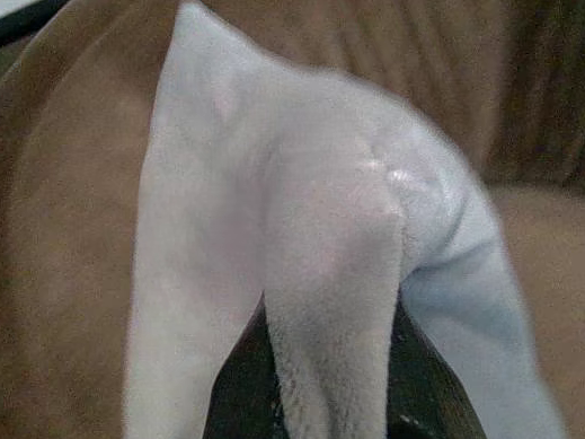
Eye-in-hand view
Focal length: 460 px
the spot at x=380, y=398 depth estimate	5.7 centimetres
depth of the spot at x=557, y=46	48.0 centimetres
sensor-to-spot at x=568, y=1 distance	46.2 centimetres
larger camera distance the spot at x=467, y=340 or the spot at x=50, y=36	The spot at x=50, y=36
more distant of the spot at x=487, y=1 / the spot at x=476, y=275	The spot at x=487, y=1
